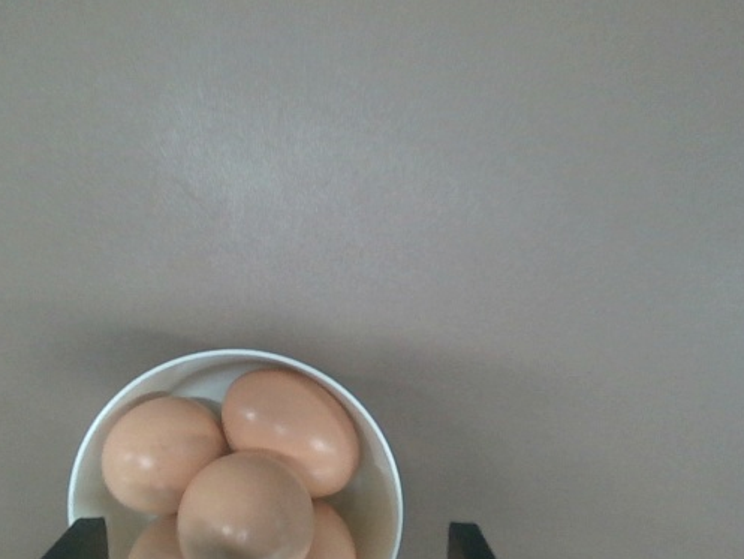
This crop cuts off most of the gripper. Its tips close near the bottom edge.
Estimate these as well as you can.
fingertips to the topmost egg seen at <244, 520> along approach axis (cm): 1
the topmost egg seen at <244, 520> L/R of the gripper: left
